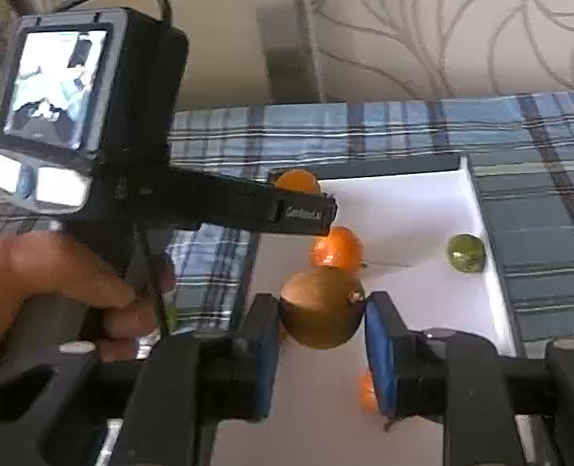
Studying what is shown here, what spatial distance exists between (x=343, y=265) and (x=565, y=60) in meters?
0.49

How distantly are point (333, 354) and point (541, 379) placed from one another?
1.024 feet

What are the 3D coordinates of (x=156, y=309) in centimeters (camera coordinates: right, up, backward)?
(-5.6, -3.4, -25.5)

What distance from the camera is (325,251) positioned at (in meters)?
0.43

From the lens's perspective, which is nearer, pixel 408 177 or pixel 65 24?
pixel 65 24

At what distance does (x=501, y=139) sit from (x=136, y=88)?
1.472 feet

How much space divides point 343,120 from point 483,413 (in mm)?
575

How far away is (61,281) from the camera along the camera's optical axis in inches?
8.87

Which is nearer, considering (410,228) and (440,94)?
(410,228)

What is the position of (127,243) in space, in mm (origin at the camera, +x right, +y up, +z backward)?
(-66, -5, -245)

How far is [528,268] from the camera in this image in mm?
424

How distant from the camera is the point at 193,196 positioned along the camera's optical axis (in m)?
0.24

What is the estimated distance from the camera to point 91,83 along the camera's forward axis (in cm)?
20.9

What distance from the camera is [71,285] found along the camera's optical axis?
227 mm

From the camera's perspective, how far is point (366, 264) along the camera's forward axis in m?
0.45

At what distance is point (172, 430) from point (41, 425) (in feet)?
0.05

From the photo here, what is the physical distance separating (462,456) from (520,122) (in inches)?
22.84

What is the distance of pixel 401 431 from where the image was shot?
331mm

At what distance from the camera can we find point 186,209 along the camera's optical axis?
0.778 feet

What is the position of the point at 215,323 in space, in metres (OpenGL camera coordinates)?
(-0.052, -0.067, -0.439)

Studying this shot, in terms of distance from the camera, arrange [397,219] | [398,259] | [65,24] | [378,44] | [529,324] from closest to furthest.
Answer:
[65,24] < [529,324] < [398,259] < [397,219] < [378,44]

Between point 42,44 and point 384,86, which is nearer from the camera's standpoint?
point 42,44

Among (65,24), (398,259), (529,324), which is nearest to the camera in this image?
(65,24)
